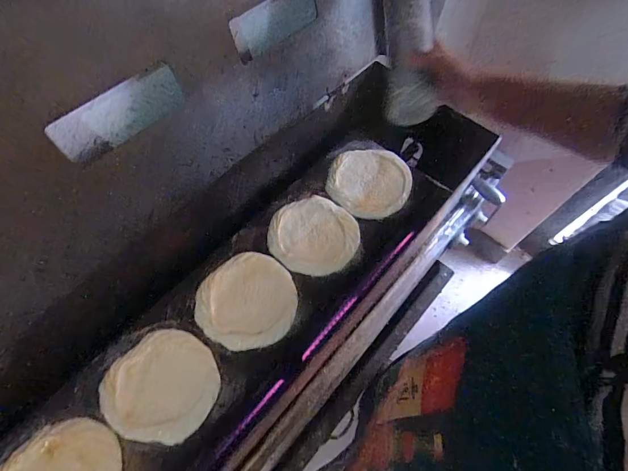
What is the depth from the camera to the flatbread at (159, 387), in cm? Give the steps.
Edge pixels: (99, 387), (220, 387)
Real span across the view ~ 15.9 cm
Apparent span = 220 - 99 = 121 px
Focal length ~ 370 px
Distance = focal length * real span / apparent span = 370 * 15.9 / 121 = 48.6 cm
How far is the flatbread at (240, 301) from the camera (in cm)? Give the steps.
Edge pixels: (194, 301), (298, 301)
Real span across the view ~ 15.2 cm
Apparent span = 298 - 194 = 104 px
Distance = focal length * real span / apparent span = 370 * 15.2 / 104 = 54.1 cm
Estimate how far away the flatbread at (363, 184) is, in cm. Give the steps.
Edge pixels: (325, 184), (412, 184)
Real span across the view ~ 15.4 cm
Apparent span = 412 - 325 = 87 px
Distance = focal length * real span / apparent span = 370 * 15.4 / 87 = 65.5 cm
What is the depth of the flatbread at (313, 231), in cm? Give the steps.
Edge pixels: (266, 235), (360, 235)
Real span across the view ~ 15.2 cm
Apparent span = 360 - 266 = 94 px
Distance = focal length * real span / apparent span = 370 * 15.2 / 94 = 59.8 cm
